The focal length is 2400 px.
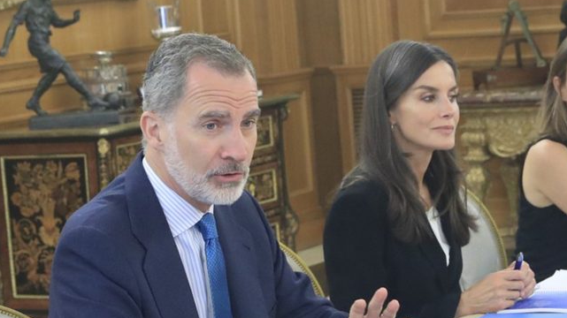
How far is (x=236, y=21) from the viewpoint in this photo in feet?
40.2

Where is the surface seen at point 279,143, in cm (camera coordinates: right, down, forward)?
(-2, -7, 1056)

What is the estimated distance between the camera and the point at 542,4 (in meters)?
11.8

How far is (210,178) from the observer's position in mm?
3888

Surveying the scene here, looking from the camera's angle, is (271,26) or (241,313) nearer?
(241,313)

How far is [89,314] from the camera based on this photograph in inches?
144

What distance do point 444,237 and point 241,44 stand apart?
6647 millimetres

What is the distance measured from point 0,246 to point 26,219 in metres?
0.18

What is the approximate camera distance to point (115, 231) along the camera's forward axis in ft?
12.6

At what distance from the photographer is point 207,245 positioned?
413cm

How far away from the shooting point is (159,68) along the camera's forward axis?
394 cm

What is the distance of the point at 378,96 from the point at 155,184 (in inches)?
66.4

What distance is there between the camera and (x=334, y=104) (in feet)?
43.1

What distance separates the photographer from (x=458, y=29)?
40.1 ft

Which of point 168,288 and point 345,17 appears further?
point 345,17

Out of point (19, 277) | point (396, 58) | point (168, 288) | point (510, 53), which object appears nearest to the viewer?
point (168, 288)

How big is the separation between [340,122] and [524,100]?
262 centimetres

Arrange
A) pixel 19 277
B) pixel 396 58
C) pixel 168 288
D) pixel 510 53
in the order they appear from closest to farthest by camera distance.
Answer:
pixel 168 288 → pixel 396 58 → pixel 19 277 → pixel 510 53

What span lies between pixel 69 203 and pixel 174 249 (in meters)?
4.89

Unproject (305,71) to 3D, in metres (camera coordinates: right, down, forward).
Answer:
(0.12, -0.47, 12.96)

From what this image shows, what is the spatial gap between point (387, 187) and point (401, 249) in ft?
0.51

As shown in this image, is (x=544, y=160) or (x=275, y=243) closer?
(x=275, y=243)

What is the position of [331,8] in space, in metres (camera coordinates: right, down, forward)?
(0.26, -0.82, 13.05)
